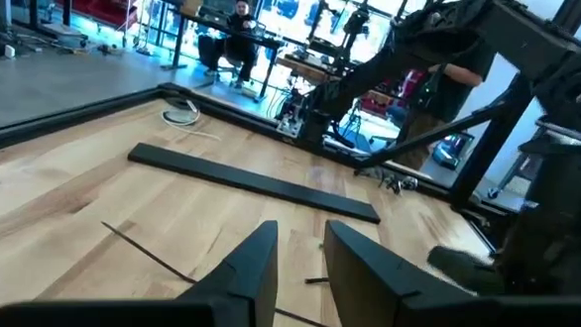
| sideways alignment to the thin dark ziptie at column 147, row 254 | left by 5.3in |
| fingertip distance (the flat black strip at column 255, row 180) | 15.6in |
| gripper advance needed to reach the thin dark ziptie at column 147, row 254 | 6.6in |
| the thin dark ziptie at column 147, row 254 up/down from approach axis (gripper frame) | down by 4.5in |
